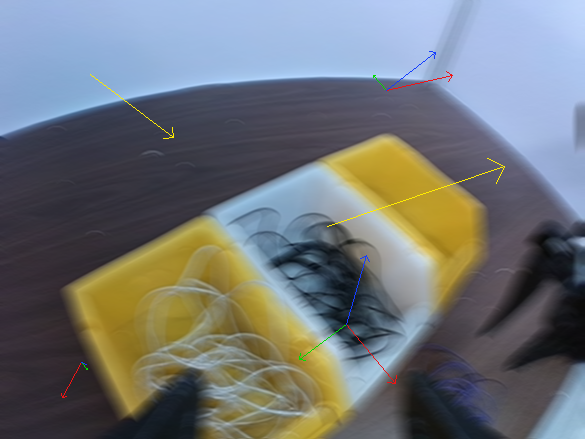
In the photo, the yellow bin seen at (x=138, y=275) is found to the left of the gripper.
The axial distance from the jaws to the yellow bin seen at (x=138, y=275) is 10.3 centimeters.
